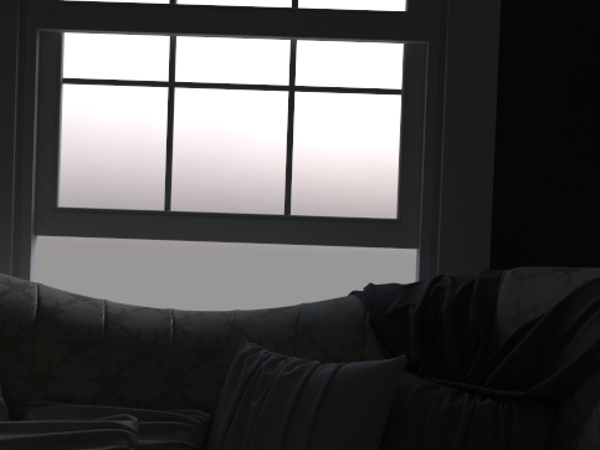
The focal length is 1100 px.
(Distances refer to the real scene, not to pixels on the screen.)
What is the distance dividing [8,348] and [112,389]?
1.09ft

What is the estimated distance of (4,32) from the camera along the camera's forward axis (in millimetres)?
3833

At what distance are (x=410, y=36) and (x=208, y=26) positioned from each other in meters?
0.70

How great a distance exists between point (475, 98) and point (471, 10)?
30 centimetres

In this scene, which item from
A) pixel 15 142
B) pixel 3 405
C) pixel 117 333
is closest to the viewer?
pixel 3 405

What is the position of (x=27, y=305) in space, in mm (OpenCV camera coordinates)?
(-826, 243, 3314)

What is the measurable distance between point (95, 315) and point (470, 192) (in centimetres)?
137

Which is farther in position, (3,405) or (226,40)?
(226,40)

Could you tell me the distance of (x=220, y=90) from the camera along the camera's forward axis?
3945mm

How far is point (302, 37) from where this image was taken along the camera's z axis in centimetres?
388

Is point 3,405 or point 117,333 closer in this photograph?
point 3,405

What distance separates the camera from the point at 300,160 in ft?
12.9

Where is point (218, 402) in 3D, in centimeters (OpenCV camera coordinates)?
(-24, 52, 323)

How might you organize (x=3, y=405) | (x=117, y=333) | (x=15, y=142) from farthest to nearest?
(x=15, y=142)
(x=117, y=333)
(x=3, y=405)

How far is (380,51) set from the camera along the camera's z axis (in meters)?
3.96

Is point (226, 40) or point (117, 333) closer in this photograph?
point (117, 333)

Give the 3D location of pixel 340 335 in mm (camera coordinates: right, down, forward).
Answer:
(122, 329, 3284)

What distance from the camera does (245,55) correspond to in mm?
3950

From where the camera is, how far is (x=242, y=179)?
12.9 feet

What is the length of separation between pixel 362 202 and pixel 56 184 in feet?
3.57

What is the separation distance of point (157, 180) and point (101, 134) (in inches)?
10.1

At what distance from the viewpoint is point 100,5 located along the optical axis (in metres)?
3.87

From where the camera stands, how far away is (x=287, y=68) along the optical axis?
395 centimetres
